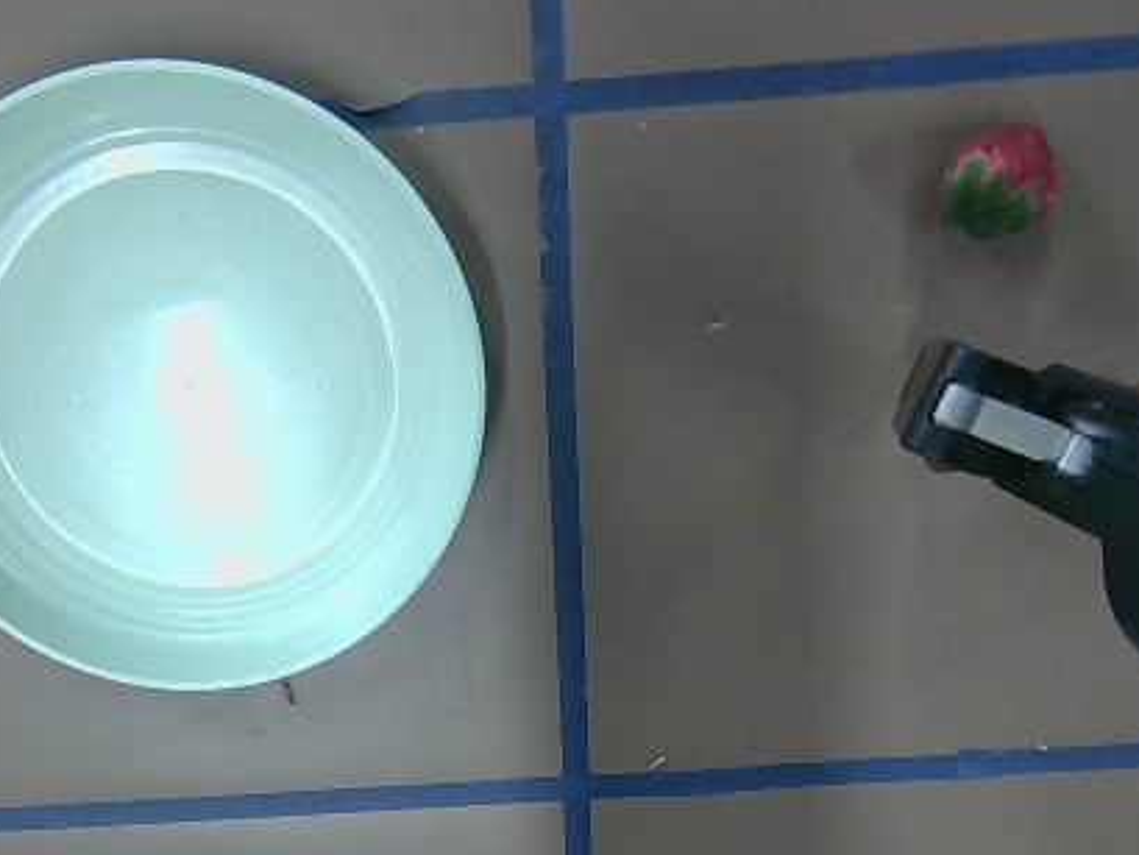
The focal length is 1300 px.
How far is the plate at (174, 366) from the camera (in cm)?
40.8
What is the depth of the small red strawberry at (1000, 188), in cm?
37.7
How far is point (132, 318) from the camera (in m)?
0.420
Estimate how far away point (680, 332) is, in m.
0.424
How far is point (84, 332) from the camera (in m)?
0.421
